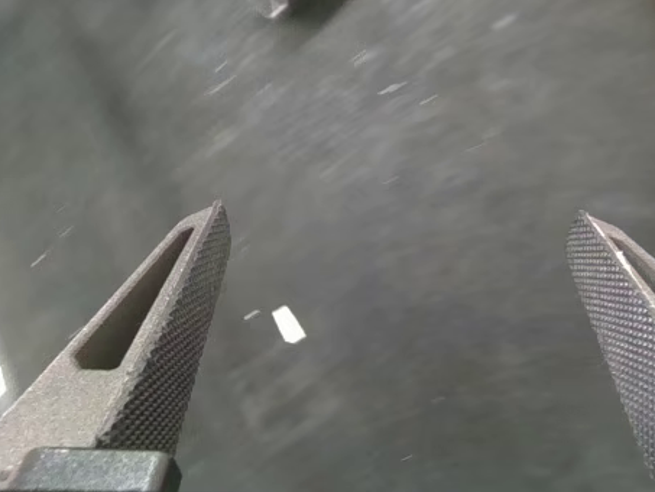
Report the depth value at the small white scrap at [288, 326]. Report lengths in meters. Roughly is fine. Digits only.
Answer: 0.27
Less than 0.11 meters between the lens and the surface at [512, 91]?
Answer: No
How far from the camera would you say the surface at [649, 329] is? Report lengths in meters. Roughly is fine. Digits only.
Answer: 0.09
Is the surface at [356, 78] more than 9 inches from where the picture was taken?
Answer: Yes
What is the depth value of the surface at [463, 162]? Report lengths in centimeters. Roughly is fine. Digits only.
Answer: 25
